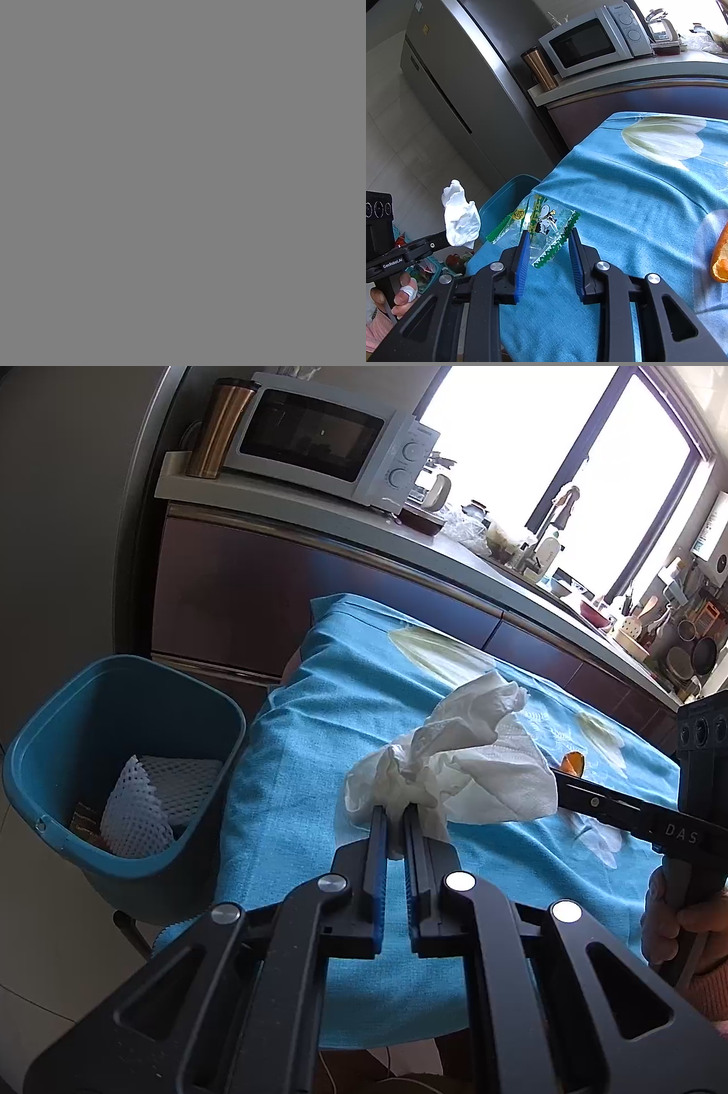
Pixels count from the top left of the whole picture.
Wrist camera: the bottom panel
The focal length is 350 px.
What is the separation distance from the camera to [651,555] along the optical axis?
1.194 metres

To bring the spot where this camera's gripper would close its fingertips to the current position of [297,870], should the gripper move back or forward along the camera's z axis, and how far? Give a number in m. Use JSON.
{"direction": "forward", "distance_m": 0.036}

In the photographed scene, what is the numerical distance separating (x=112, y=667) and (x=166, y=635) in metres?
0.394

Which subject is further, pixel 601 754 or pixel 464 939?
pixel 601 754

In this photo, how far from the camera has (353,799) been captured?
0.402 feet

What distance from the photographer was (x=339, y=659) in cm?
30.7

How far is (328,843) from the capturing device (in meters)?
0.184

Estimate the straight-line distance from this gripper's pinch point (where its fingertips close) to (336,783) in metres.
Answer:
0.089

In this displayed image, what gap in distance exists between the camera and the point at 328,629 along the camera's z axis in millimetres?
355

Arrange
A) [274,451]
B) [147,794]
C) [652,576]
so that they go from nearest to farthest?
[147,794]
[274,451]
[652,576]

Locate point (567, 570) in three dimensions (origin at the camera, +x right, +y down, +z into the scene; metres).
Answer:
(0.961, -0.778, 1.319)

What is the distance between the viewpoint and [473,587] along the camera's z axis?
0.644m

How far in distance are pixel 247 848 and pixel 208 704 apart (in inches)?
7.36

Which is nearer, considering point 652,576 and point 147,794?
point 147,794

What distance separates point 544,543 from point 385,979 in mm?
1387

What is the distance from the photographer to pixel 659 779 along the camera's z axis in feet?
1.584

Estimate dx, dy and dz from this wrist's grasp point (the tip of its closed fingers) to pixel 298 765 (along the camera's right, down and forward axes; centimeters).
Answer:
(-5.1, -1.2, 8.3)

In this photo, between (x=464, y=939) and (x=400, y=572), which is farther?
(x=400, y=572)

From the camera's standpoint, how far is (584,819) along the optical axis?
29.8 centimetres

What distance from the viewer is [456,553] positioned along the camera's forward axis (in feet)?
2.267

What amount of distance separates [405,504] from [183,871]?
86.0 centimetres

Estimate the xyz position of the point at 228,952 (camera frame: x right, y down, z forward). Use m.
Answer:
(-0.029, 0.045, 0.056)

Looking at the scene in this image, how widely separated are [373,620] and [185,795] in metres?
0.295

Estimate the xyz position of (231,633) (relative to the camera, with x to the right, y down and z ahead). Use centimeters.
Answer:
(-26.8, -19.2, 64.1)

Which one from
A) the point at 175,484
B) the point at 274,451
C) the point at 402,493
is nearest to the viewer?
the point at 175,484

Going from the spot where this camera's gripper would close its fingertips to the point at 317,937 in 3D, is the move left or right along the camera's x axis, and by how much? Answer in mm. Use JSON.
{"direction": "left", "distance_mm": 20}

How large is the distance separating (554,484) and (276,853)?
1.598 m
